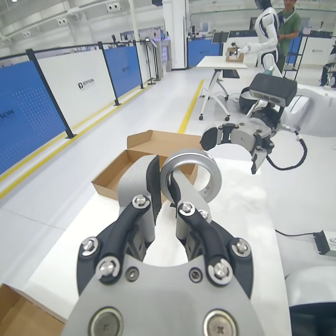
### Please give distance of the spot at pixel (213,260) from the spot at pixel (111,120). In meters, please. No need to be exact. Format: JSON
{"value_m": 3.1}

### Do you think the spot at pixel (6,199) or the spot at pixel (22,25) is closer to the camera? Format: JSON
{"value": "spot at pixel (6,199)"}

### Quick one: the spot at pixel (111,120) nearer the lens than the spot at pixel (56,229)? Format: JSON
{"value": false}

